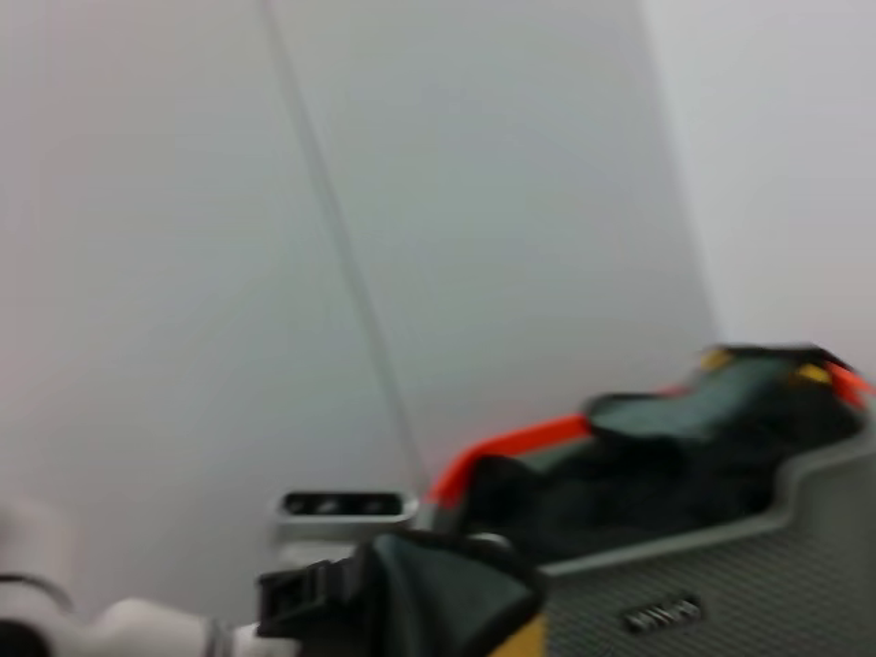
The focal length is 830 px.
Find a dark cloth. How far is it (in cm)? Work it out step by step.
Location: (631, 489)
Endpoints: (484, 532), (832, 394)
Apparent size = sqrt((832 - 484)**2 + (532 - 394)**2) = 374 px
Real size ~ 33.2 cm
Distance from the camera = focal length * real size / apparent size = 830 * 33.2 / 374 = 73.7 cm
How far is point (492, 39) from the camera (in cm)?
87.9
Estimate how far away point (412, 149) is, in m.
0.86
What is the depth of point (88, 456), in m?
0.79
